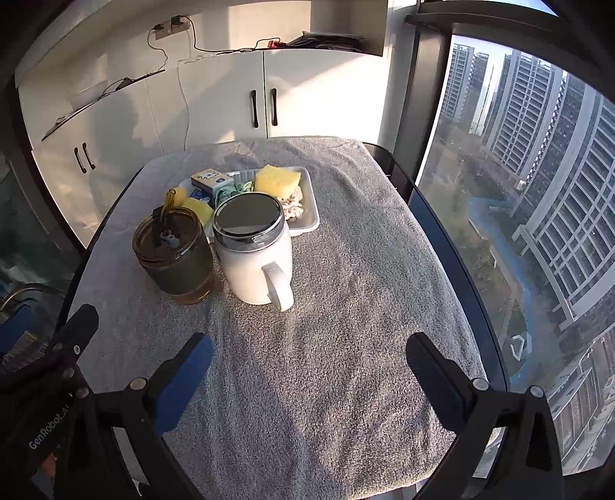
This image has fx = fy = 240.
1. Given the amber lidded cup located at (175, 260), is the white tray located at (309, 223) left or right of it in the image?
Right
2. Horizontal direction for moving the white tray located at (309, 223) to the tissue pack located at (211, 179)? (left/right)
Left
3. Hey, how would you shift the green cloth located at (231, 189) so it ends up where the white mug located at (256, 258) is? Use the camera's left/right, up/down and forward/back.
Right by 3.3 inches, then down by 5.0 inches, then back by 5.9 inches
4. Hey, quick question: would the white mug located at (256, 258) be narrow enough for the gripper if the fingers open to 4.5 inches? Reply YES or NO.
YES
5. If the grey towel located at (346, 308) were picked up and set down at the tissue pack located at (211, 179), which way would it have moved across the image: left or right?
Left
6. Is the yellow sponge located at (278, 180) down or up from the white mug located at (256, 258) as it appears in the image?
Up
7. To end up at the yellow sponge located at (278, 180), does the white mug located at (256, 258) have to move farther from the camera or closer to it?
Farther
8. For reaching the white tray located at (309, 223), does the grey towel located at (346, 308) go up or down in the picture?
Up
